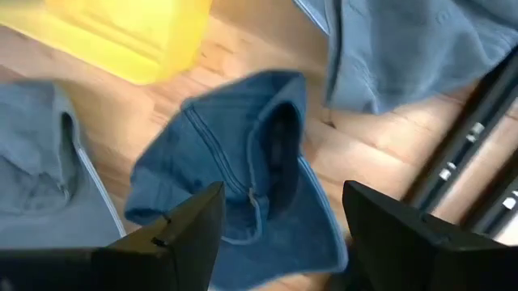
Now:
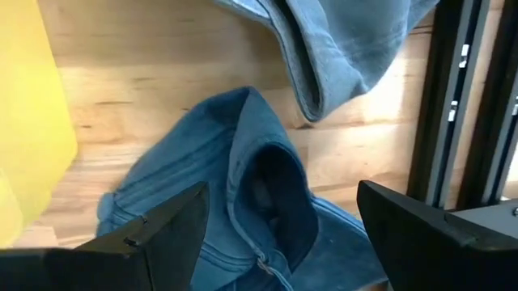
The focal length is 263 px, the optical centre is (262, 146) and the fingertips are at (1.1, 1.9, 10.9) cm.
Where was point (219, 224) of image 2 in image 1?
[239, 148]
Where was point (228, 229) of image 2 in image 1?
[243, 156]
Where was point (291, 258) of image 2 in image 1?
[272, 208]
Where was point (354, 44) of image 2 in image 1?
[384, 80]
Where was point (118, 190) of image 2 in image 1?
[197, 97]
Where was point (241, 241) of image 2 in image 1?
[247, 170]
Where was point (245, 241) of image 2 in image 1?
[249, 172]
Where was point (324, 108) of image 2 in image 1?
[333, 102]
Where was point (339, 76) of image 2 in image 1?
[356, 89]
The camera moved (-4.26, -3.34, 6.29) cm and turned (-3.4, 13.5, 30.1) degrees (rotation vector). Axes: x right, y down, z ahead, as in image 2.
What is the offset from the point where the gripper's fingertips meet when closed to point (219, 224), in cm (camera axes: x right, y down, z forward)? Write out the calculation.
Match in image 1: (239, 148)
Lens distortion: small
Corrected for the turn = (239, 148) rotated by (3.4, -13.5, -30.1) degrees = (177, 161)
Shift in y = 161 - 224 = -63 px
Pixels from centre = 161 - 146 = 15 px
Depth = (focal length · move down - pixels from centre · move ahead) / shift = (263 · (-3.34) - 15 · 6.29) / (-63) = (-878.42 - 94.35) / (-63) = -972.77 / (-63) = 15.4 cm
Right of the camera = (x - centre x) · depth / focal length = (219 - 262) · 15.4 / 263 = -2.5 cm
Down from the camera = (y - centre y) · depth / focal length = (224 - 146) · 15.4 / 263 = 4.6 cm
From the fingertips = (right, down, depth) - fingertips = (-2.5, 4.6, 15.4) - (1.1, 1.9, 10.9) = (-3.6, 2.7, 4.5) cm
Between the fingers? no
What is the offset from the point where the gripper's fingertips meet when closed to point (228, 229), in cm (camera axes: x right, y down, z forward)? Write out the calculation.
Match in image 1: (243, 156)
Lens distortion: small
Corrected for the turn = (243, 156) rotated by (3.4, -13.5, -30.1) degrees = (185, 166)
Shift in y = 166 - 229 = -63 px
Pixels from centre = 166 - 146 = 20 px
Depth = (focal length · move down - pixels from centre · move ahead) / shift = (263 · (-3.34) - 20 · 6.29) / (-63) = (-878.42 - 125.8) / (-63) = -1004.22 / (-63) = 15.9 cm
Right of the camera = (x - centre x) · depth / focal length = (228 - 262) · 15.9 / 263 = -2.1 cm
Down from the camera = (y - centre y) · depth / focal length = (229 - 146) · 15.9 / 263 = 5.0 cm
From the fingertips = (right, down, depth) - fingertips = (-2.1, 5.0, 15.9) - (1.1, 1.9, 10.9) = (-3.2, 3.1, 5.0) cm
Between the fingers? no
